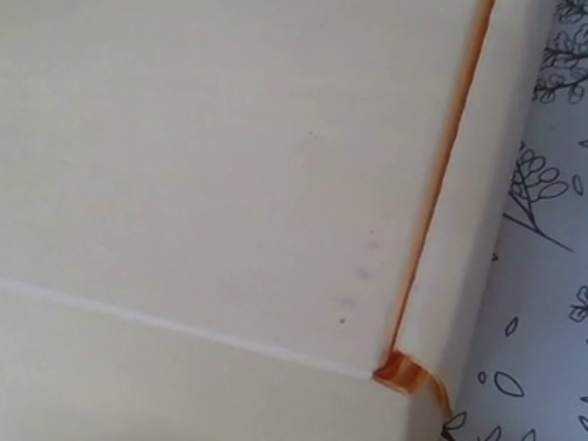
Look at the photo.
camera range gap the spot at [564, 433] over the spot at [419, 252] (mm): 20
